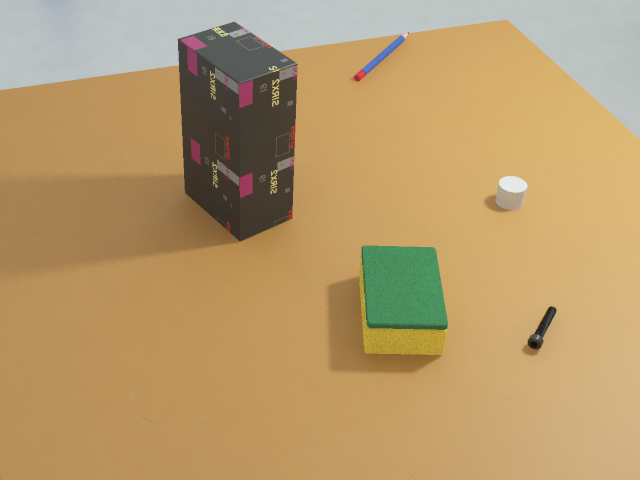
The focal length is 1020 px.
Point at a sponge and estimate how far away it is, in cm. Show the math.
Location: (402, 301)
Edges: (361, 300), (443, 300)
Size in the image = 443 - 361 = 82 px
Real size ≈ 6.8 cm
Depth = focal length × real size / size in the image = 1020 × 6.8 / 82 = 84.6 cm
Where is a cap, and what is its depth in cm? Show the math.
Location: (511, 193)
Edges: (508, 209), (514, 177)
Size in the image = √((514 - 508)² + (209 - 177)²) = 33 px
Real size ≈ 3.3 cm
Depth = focal length × real size / size in the image = 1020 × 3.3 / 33 = 102.0 cm
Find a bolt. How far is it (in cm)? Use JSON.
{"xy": [541, 330], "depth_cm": 86.4}
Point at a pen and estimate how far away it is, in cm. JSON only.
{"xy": [380, 57], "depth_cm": 123.2}
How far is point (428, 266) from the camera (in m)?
0.883
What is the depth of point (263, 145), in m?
0.906
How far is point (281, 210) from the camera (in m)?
0.968
